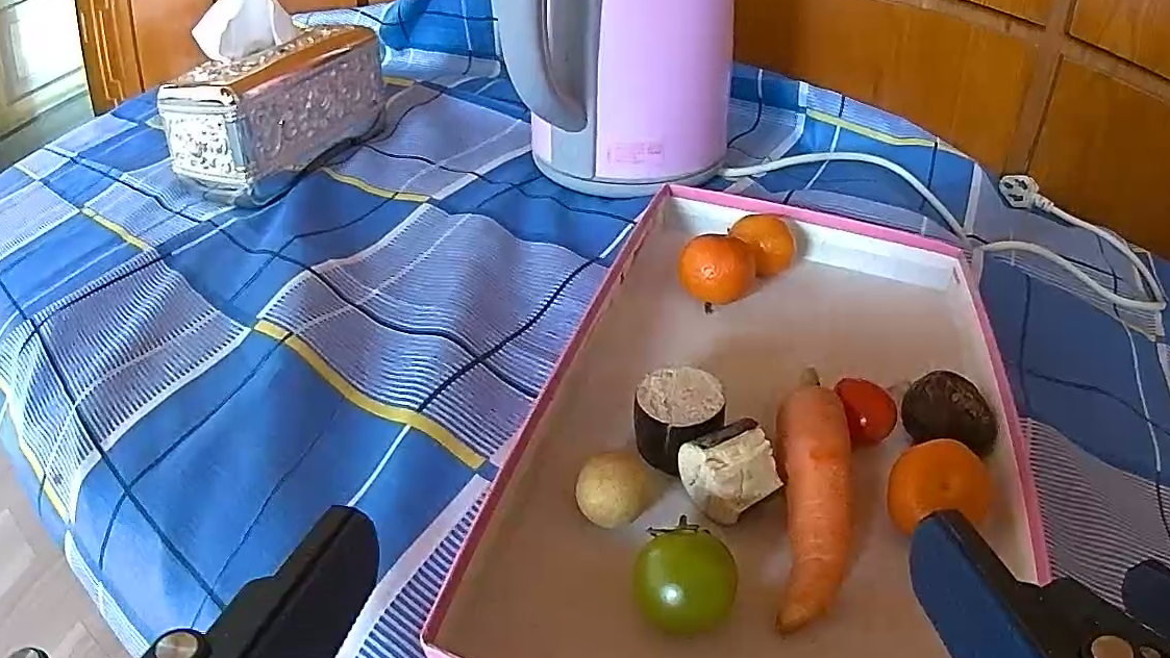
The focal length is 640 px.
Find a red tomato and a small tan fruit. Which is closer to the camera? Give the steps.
Red tomato: at (865, 410), depth ≈ 24.9 cm
Small tan fruit: at (613, 488), depth ≈ 20.6 cm
Depths: 20.6 < 24.9
Closer to the camera: small tan fruit
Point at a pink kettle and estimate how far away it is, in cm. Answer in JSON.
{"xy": [618, 15], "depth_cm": 34.8}
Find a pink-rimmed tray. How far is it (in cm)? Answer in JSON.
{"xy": [534, 431], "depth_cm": 22.3}
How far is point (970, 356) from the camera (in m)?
0.295
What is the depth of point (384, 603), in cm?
18.3
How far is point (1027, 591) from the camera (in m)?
0.077
